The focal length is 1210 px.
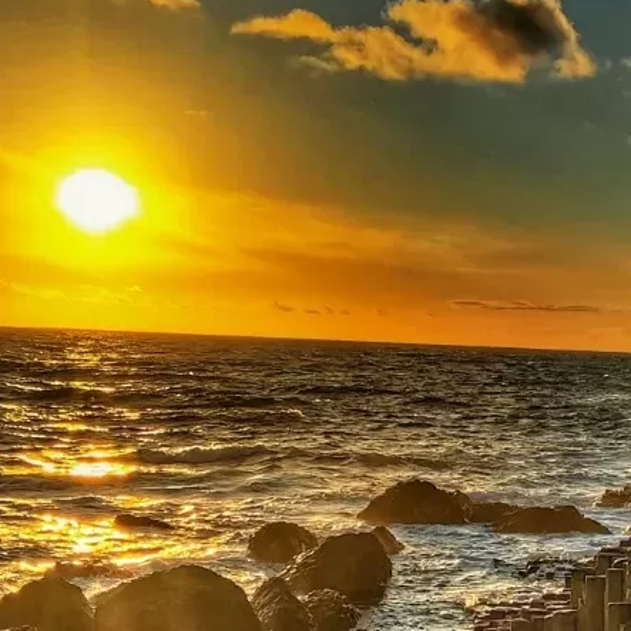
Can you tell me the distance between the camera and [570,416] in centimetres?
6038

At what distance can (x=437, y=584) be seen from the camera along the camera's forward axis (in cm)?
1858

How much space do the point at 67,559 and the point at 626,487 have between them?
16.0 metres

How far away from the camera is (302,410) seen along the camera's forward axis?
198 feet

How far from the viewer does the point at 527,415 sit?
199 feet

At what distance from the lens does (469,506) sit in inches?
1023

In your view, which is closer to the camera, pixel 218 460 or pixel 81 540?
pixel 81 540

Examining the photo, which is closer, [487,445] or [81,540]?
[81,540]

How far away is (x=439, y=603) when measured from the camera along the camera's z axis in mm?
17143

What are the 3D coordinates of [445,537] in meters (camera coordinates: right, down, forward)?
(2.48, 4.29, 23.05)

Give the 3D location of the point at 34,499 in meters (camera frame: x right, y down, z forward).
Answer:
(-7.00, 4.71, 31.67)

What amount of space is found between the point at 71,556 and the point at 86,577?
301cm

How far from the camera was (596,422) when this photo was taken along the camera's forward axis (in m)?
56.7

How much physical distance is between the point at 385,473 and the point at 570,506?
1010 cm

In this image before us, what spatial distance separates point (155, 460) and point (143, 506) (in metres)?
11.8

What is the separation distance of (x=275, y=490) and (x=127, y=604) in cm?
2000

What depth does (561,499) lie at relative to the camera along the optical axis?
30.9 m

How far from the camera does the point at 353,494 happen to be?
32378mm

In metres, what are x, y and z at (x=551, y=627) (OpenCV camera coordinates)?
(2.53, 3.37, 12.66)

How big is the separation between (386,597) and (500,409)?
1871 inches
